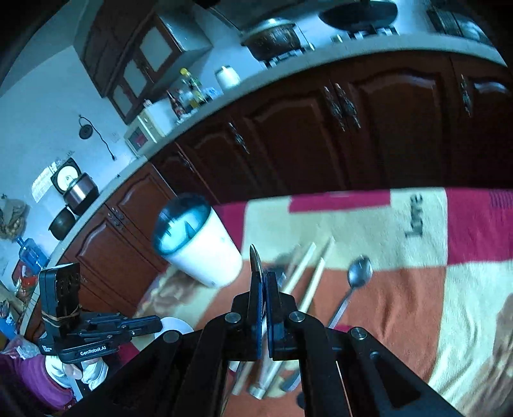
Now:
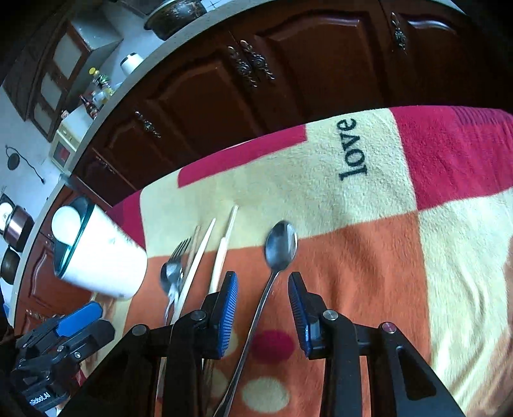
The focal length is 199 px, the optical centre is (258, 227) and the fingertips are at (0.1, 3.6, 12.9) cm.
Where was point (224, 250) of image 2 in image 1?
[322, 268]
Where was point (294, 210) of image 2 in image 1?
[373, 251]
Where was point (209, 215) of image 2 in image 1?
[308, 239]
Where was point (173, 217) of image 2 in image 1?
[276, 234]
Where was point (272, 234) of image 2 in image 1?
[355, 263]
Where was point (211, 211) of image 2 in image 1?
[311, 237]
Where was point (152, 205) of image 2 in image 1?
[257, 220]
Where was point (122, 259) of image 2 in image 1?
[224, 255]
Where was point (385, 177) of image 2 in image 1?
[432, 240]
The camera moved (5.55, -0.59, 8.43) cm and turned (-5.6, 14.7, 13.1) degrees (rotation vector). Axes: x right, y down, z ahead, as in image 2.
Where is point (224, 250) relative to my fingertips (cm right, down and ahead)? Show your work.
Match in image 1: (322, 268)
Lens distortion: too large to triangulate
Depth by eye ≈ 18.8 cm
Right of the camera = (x − centre x) × depth ÷ focal length = (224 − 258) × 18.8 ÷ 199 = -3.2 cm
Down from the camera = (y − centre y) × depth ÷ focal length = (250 − 227) × 18.8 ÷ 199 = 2.2 cm
From the fingertips = (right, down, depth) − fingertips = (-3.2, 2.2, 18.8) − (0.1, 3.6, 12.9) = (-3.3, -1.4, 5.9) cm
If I closed now, would that point be between the fingertips? no
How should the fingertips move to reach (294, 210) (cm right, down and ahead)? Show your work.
Match in image 1: (373, 251)
Lens distortion: too large to triangulate
Depth by eye ≈ 17.3 cm
Right of the camera ≈ 3.3 cm
Down from the camera ≈ -1.5 cm
From the fingertips = (right, down, depth) − fingertips = (3.3, -1.5, 17.3) − (0.1, 3.6, 12.9) = (3.2, -5.1, 4.4) cm
If I closed now, would that point be between the fingertips? no
